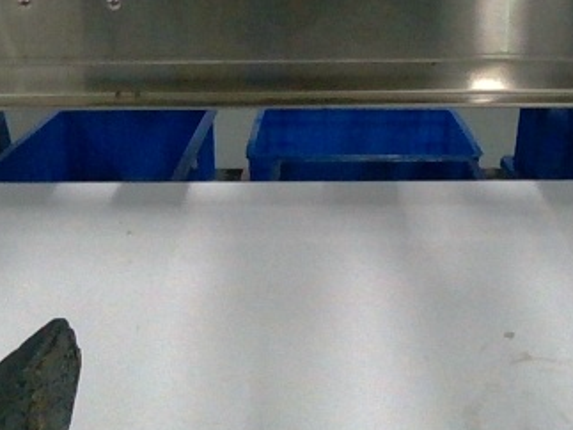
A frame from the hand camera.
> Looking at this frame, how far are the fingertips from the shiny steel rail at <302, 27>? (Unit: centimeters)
approximately 38.5 centimeters
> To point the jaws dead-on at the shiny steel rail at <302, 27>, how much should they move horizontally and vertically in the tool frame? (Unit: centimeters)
left 1.7 centimeters / down 7.9 centimeters
